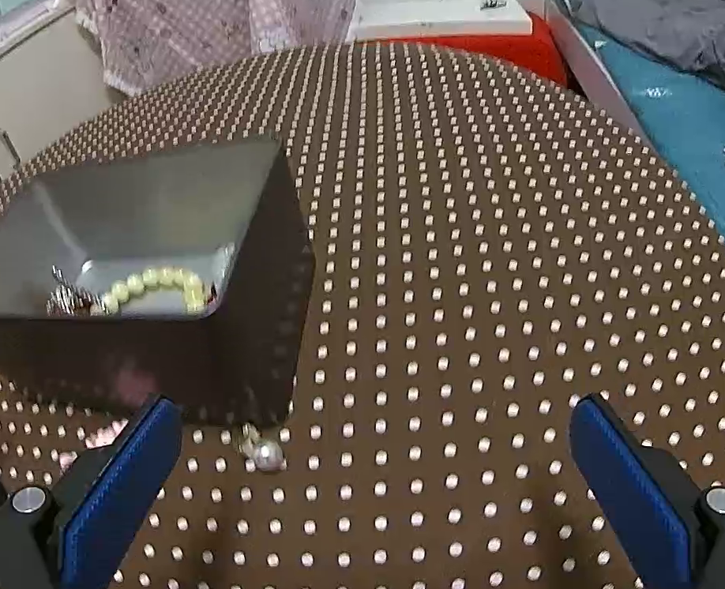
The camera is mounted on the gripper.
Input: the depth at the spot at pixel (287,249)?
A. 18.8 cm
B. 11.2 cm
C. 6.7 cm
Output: A
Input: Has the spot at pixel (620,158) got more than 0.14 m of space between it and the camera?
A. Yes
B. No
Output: A
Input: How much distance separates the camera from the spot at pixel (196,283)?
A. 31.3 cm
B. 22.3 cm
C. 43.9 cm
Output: B
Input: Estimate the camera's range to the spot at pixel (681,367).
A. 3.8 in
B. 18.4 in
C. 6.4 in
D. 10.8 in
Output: C
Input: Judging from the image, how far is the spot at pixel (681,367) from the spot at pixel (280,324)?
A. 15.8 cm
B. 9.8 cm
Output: A
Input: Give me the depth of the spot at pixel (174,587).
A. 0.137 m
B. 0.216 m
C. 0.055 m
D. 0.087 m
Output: A
